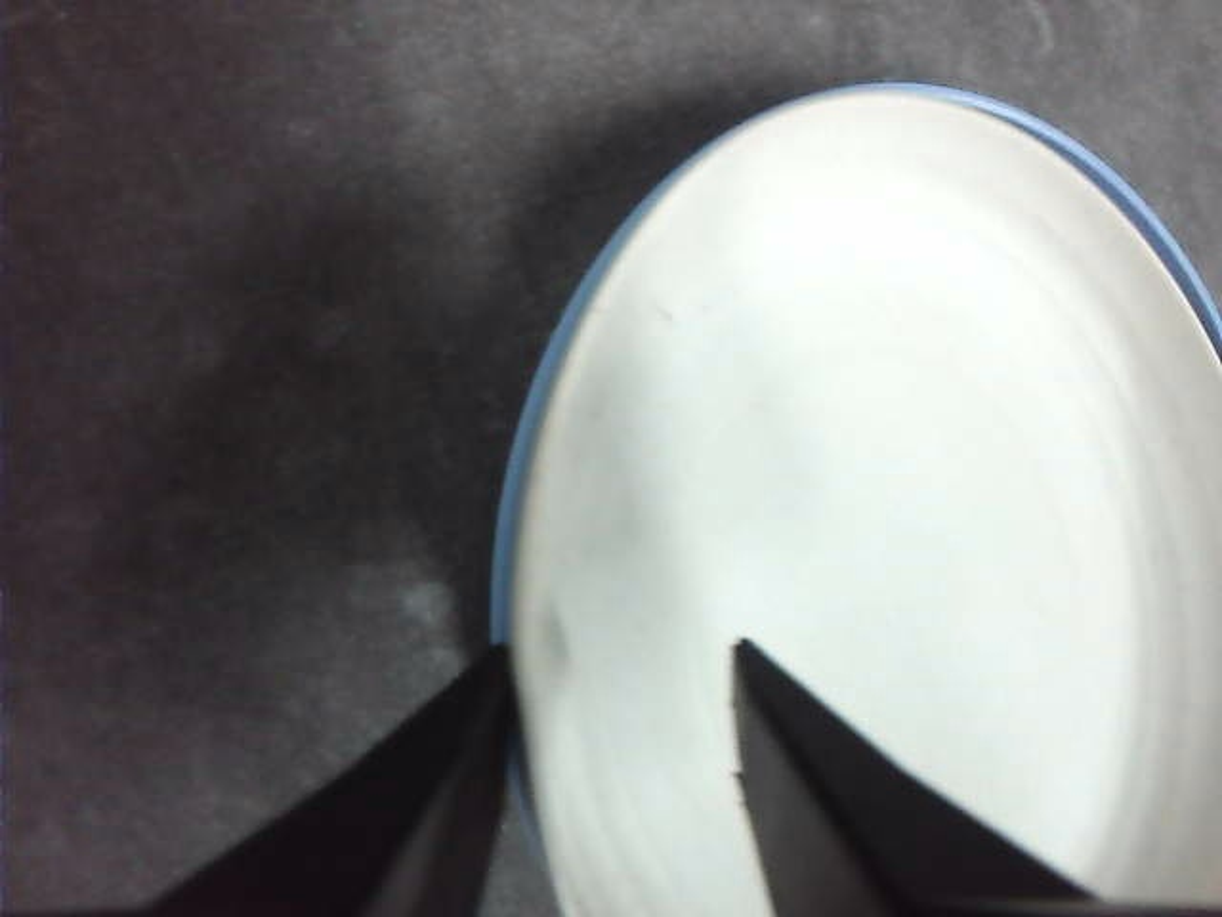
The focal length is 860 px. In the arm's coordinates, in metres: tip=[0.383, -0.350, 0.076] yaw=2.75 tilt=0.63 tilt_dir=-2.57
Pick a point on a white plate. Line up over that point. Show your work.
White plate: pixel (875, 409)
Going straight down, the gripper lands at: (571, 655)
Error right in the picture ≈ 0.073 m
Error up in the picture ≈ 0.049 m
Picture right, in the arm's axes = (cos(yaw), sin(yaw)) = (cos(2.75), sin(2.75)) = (-0.924, 0.382)
Picture up, in the arm's axes = (-sin(yaw), cos(yaw)) = (-0.382, -0.924)
Move = error right × picture right + error up × picture up = 0.073 × (-0.924, 0.382) + 0.049 × (-0.382, -0.924) = (-0.086, -0.017) m
Goal = tip + move = (0.383, -0.350) + (-0.086, -0.017) = (0.297, -0.367) m
Distance to move = √((-0.086)² + (-0.017)²) = 0.088 m
Lined up before moving (within 0.02 m)? 0.088 ≥ 0.02, so no
